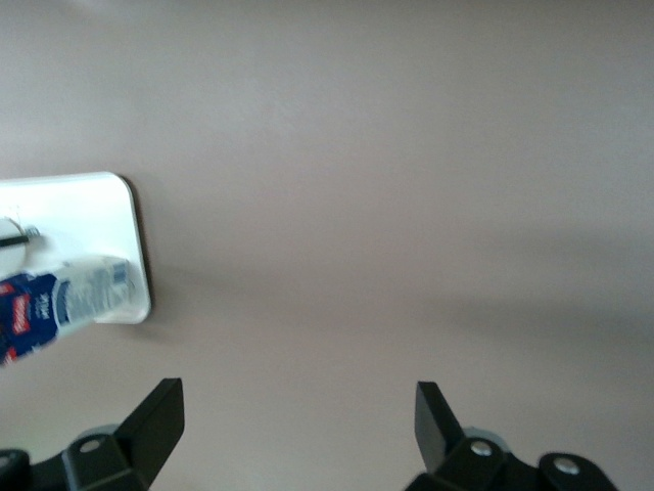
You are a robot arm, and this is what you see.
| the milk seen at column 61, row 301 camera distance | 48.9 cm |
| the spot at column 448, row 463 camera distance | 9.9 cm |
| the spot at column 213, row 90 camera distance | 48.9 cm |
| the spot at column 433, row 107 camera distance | 43.0 cm |
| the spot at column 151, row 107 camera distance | 51.5 cm |
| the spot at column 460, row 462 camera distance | 9.9 cm |
